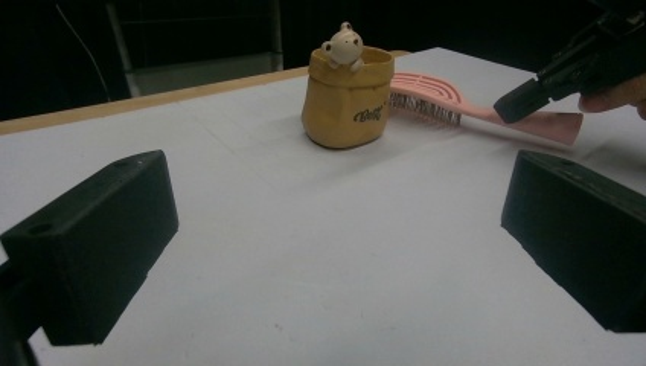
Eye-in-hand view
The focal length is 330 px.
<question>Work out which of point (366, 336) and the cup located at (348, 96) is closer to the camera.</question>
<answer>The closer one is point (366, 336).</answer>
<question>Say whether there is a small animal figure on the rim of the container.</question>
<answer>Yes, there is.</answer>
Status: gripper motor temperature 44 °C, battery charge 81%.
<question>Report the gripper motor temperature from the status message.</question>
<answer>The gripper motor temperature is 44 °C.</answer>
<question>Need depth of the brush bristles located at (424, 109) from the camera. In mm, please.</question>
<answer>Somewhere near 382 mm.</answer>
<question>What is the distance between the cup located at (348, 96) and the brush bristles located at (424, 109), measured point to point? In mm, please.</question>
<answer>Roughly 138 mm in a straight line.</answer>
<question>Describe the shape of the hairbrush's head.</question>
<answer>Oval, with curved slots</answer>
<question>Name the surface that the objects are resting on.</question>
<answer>A white tabletop</answer>
